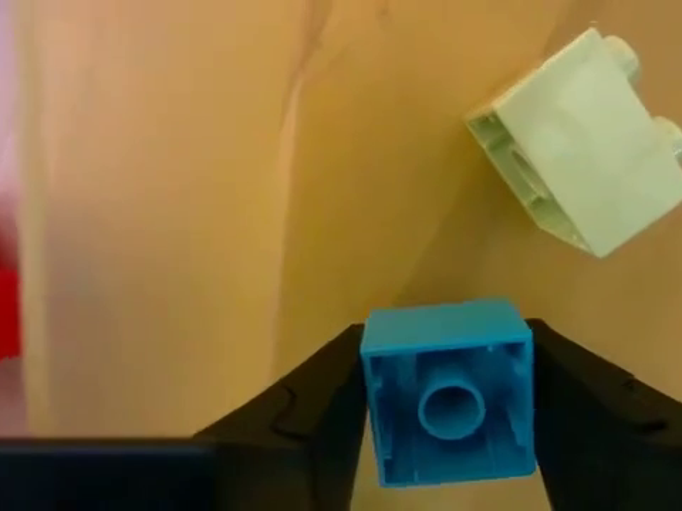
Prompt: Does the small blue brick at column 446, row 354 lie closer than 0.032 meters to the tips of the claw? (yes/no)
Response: yes

